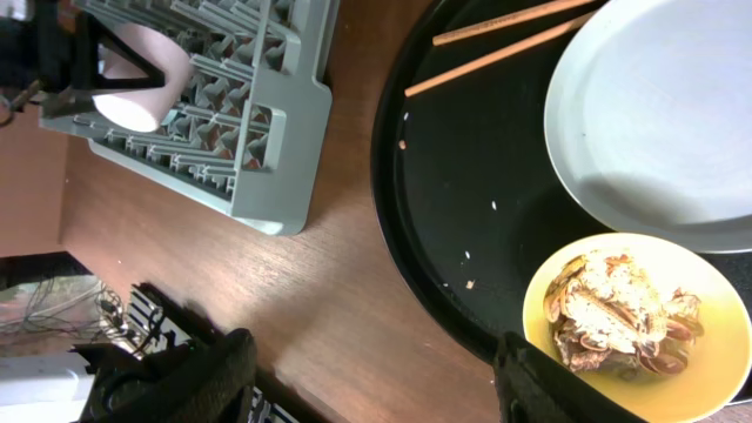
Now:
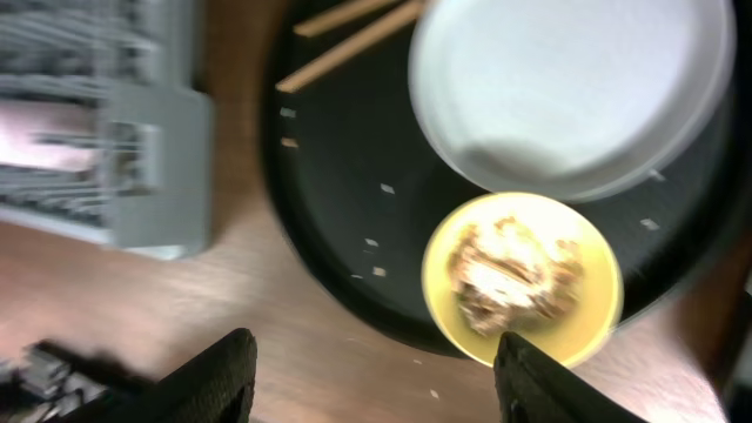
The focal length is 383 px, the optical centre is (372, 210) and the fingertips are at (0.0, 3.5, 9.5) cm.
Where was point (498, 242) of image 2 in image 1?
[608, 281]
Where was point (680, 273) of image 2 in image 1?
out of view
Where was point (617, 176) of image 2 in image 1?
out of view
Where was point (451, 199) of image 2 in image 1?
[562, 228]
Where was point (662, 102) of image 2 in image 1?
out of view
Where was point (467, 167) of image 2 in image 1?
[587, 199]
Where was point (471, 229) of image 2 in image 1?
[582, 263]
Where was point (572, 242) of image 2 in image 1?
[694, 296]
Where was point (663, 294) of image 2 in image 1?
out of view
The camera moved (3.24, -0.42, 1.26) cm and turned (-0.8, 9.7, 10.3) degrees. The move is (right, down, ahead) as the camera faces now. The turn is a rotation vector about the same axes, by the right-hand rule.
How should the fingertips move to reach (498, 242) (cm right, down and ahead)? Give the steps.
Same point in image 1: (608, 281)
Lens distortion: small
With the camera's turn undone = (608, 281) rotated by (0.8, -9.7, -10.3) degrees = (534, 236)
Parallax in x = 534 − 498 = 36 px
Pixels from centre = 534 − 372 = 162 px
Depth = (focal length × move right − pixels from centre × move ahead) / parallax = (383 × 3.24 − 162 × 1.26) / 36 = (1240.92 − 204.12) / 36 = 1036.8 / 36 = 28.8 cm
Right of the camera = (x − centre x) × depth / focal length = (498 − 372) × 28.8 / 383 = 9.5 cm
Down from the camera = (y − centre y) × depth / focal length = (242 − 210) × 28.8 / 383 = 2.4 cm
From the fingertips = (right, down, depth) − fingertips = (9.5, 2.4, 28.8) − (0.0, 3.5, 9.5) = (9.5, -1.1, 19.3) cm
Between the fingers? no
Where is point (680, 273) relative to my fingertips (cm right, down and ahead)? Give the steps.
Same point in image 1: out of view, so can't triangulate
Depth by eye ≈ 24.8 cm
Right of the camera ≈ 20.3 cm
Down from the camera ≈ 4.1 cm
From the fingertips = (right, down, depth) − fingertips = (20.3, 4.1, 24.8) − (0.0, 3.5, 9.5) = (20.3, 0.6, 15.3) cm
Between the fingers? no
